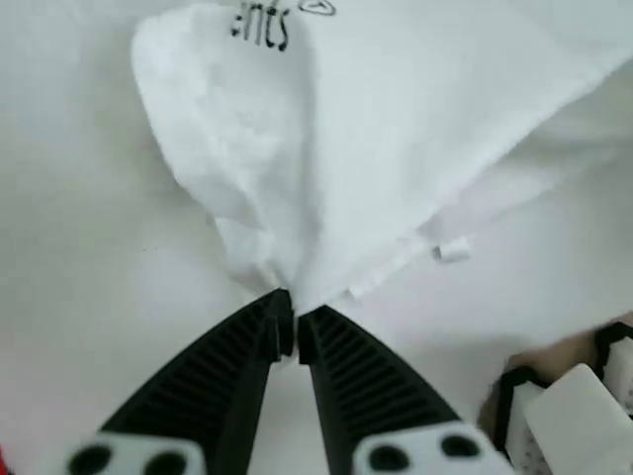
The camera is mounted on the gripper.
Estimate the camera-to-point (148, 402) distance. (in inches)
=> 3.4 inches.
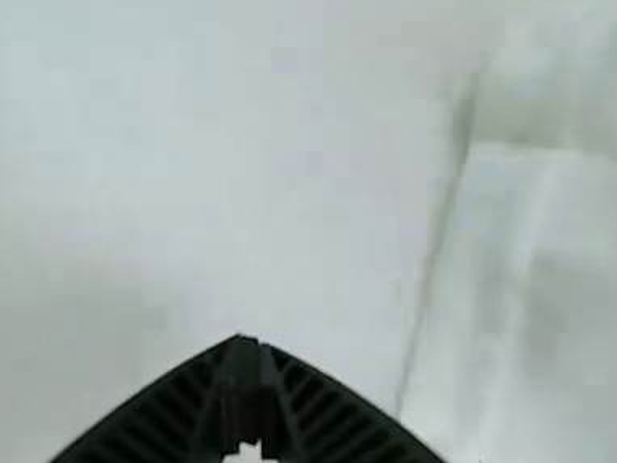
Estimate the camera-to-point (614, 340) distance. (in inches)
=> 6.7 inches.
